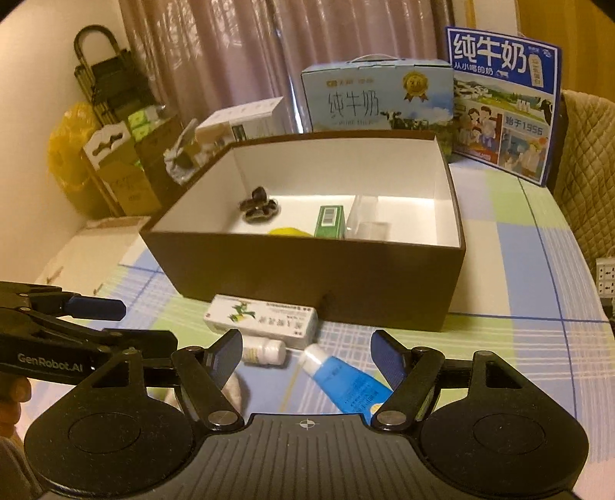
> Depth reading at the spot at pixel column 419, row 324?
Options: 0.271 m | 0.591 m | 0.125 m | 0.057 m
0.271 m
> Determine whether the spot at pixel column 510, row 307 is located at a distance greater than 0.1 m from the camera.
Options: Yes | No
Yes
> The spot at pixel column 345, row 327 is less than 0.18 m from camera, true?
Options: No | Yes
No
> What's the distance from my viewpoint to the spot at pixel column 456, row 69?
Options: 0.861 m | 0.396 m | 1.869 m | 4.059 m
0.396 m
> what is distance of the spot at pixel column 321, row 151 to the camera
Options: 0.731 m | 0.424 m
0.424 m
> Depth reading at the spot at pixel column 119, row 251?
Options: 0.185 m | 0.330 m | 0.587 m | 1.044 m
1.044 m
